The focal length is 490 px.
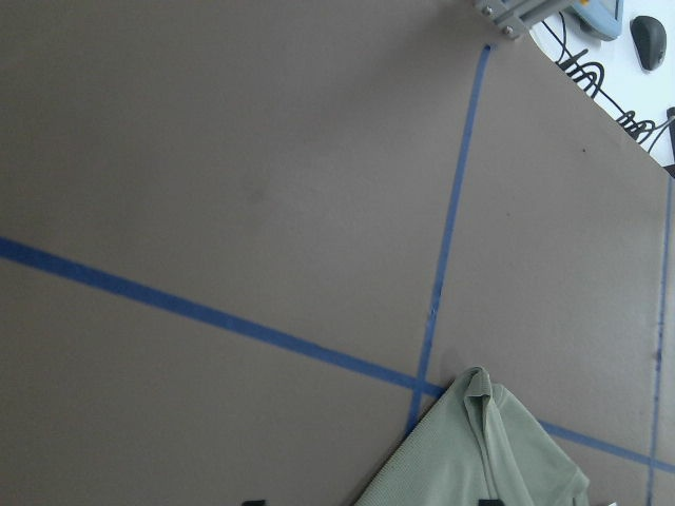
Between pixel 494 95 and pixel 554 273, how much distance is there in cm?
19.6

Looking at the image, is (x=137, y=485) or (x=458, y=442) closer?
(x=137, y=485)

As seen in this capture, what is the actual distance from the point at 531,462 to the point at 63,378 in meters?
0.429

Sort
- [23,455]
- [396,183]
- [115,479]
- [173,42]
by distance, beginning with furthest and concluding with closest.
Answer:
[396,183] > [173,42] > [115,479] > [23,455]

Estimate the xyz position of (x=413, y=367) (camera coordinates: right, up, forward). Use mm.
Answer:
(61, -89, 392)

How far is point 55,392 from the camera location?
245 mm

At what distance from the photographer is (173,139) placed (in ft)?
0.940

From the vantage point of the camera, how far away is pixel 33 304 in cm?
24.2

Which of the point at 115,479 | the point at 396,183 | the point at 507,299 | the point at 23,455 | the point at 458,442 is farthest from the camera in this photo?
the point at 507,299

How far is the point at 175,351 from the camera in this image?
0.279m

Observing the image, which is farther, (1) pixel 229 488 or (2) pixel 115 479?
(1) pixel 229 488

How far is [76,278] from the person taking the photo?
0.253 meters

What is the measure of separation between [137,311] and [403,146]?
239 millimetres

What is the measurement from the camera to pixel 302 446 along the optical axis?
33.0cm

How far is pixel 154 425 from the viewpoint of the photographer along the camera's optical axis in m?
0.274

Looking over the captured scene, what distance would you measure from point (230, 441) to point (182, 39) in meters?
0.244

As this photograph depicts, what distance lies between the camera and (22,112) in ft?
0.799

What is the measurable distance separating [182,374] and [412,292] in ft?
0.626

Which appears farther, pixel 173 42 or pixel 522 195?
pixel 522 195

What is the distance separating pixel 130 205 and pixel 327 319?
148 millimetres

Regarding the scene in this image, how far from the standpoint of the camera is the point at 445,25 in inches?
17.05

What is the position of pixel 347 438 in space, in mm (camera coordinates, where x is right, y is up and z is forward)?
(7, -131, 352)

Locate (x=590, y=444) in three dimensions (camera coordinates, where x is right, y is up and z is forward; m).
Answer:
(0.285, -0.214, 0.554)
